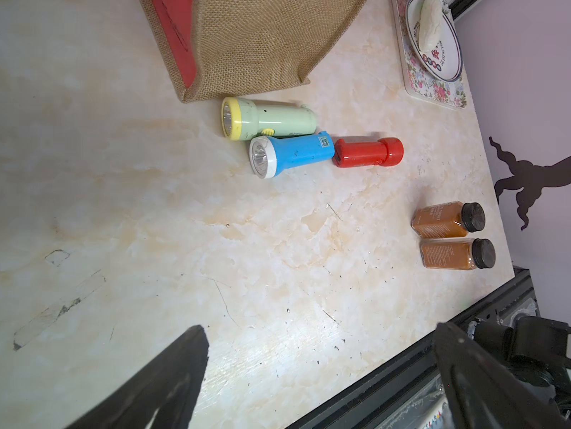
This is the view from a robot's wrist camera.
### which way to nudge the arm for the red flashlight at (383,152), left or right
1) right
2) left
1

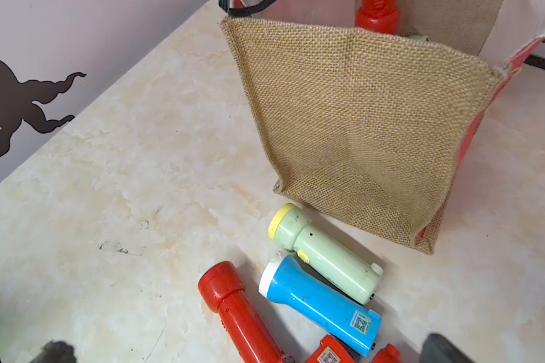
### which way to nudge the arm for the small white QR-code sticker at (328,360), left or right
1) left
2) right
2

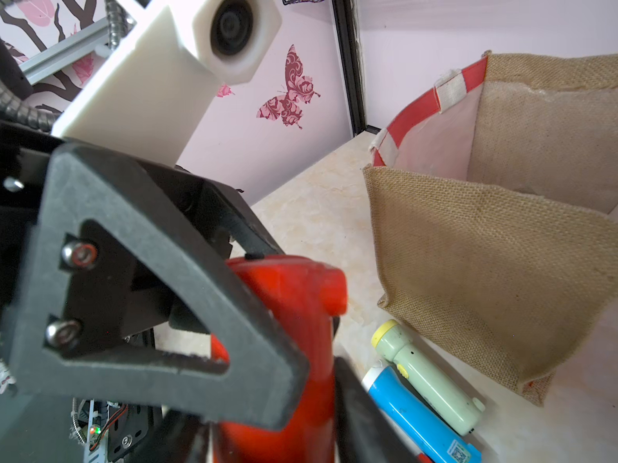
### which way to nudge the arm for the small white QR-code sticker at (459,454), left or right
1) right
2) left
1

